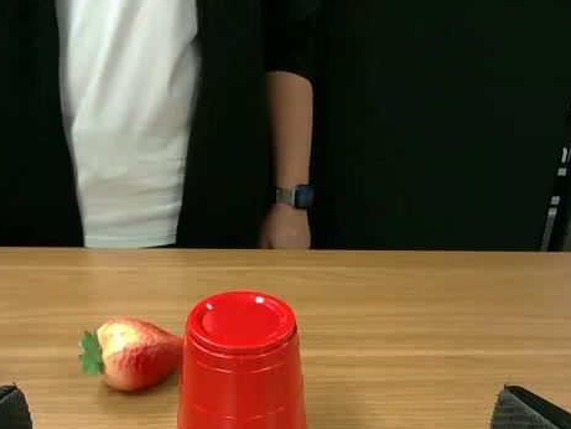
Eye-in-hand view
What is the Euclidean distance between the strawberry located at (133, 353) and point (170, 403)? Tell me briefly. 4.9 centimeters or so.
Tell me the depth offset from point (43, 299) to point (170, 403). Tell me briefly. Close to -13.8 centimeters.
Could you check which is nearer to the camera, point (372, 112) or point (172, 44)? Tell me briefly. point (172, 44)
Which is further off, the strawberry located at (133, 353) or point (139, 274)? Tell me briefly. point (139, 274)
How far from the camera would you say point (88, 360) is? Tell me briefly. Looks like 35.8 centimeters.
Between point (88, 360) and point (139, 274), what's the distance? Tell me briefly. Somewhere around 20.8 centimeters.
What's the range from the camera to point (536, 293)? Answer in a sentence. Point (536, 293) sits about 55.0 centimeters away.
